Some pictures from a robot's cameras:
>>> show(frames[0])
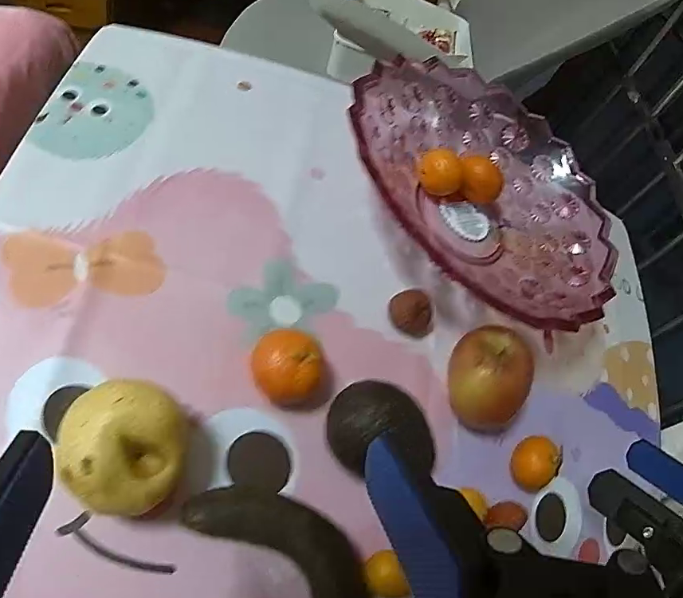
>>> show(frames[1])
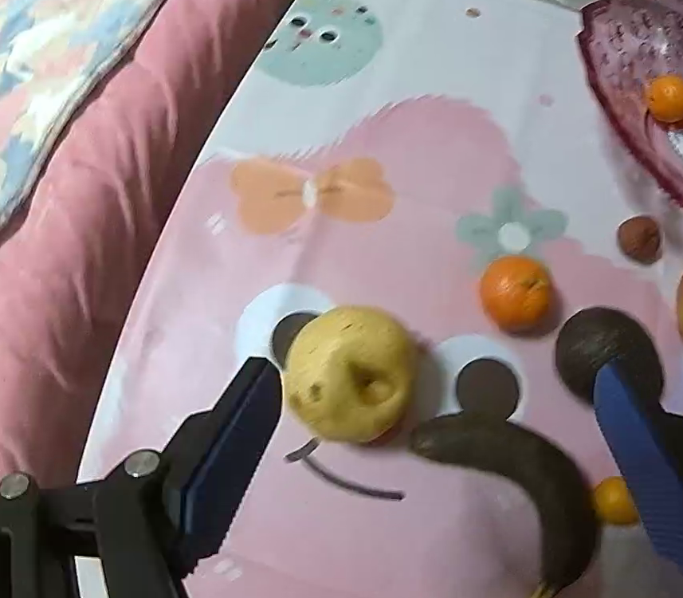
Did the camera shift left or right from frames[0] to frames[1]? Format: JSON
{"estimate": "left"}
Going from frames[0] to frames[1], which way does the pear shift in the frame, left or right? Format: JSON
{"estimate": "right"}
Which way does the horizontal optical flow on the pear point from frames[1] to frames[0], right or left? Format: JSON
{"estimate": "left"}
